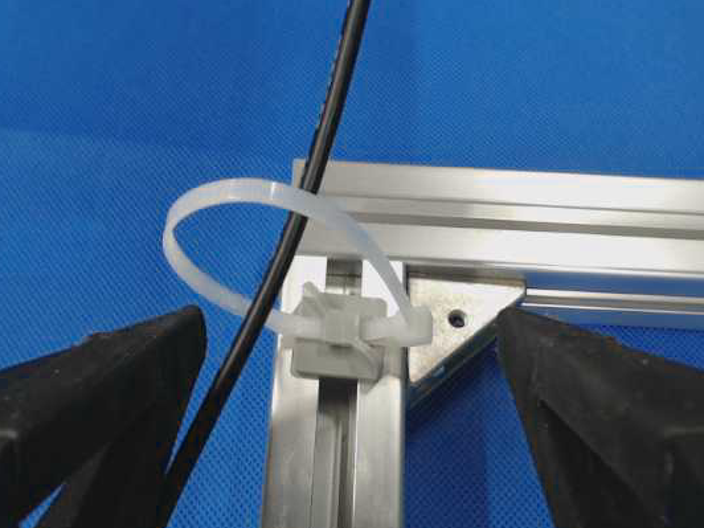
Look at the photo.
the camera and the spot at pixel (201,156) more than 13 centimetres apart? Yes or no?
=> yes
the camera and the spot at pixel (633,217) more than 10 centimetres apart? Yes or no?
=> yes
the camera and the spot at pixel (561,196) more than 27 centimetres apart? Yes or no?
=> no
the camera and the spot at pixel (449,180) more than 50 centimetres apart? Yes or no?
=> no
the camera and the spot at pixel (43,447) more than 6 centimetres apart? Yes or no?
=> yes
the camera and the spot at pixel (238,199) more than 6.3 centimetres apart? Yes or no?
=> yes
